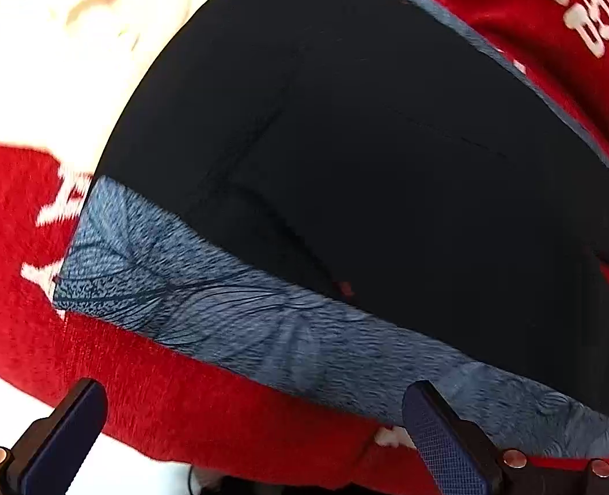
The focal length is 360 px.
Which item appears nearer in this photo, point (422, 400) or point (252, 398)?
point (422, 400)

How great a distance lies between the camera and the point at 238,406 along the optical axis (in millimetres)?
177

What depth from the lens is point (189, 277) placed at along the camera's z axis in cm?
15.0

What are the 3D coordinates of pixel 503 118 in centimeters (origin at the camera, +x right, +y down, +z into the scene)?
(17.6, -11.3, 26.1)

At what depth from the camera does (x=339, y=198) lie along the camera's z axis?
18.1 cm

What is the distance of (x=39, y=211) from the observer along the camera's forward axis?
0.493ft

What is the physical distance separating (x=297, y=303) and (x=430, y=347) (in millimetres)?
84

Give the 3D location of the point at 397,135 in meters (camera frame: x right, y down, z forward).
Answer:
(0.058, -0.069, 0.207)

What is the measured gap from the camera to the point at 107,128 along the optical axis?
16.3 centimetres

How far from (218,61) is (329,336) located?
16.2cm

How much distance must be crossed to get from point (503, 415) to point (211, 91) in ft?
0.904

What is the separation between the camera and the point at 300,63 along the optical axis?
0.198m

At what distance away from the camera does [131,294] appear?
0.460ft

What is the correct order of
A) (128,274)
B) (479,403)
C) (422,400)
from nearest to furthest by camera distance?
(422,400)
(128,274)
(479,403)

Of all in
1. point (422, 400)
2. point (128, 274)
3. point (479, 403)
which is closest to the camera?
point (422, 400)

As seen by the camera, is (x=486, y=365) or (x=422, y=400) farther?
(x=486, y=365)

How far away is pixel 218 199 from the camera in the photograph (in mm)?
159

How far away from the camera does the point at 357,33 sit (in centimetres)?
22.3

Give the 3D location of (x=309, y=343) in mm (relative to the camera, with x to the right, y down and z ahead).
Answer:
(3, 45, 164)

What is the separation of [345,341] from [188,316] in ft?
0.251

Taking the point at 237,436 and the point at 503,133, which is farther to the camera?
the point at 503,133

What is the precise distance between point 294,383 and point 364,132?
0.468 ft

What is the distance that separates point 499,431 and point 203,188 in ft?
0.810
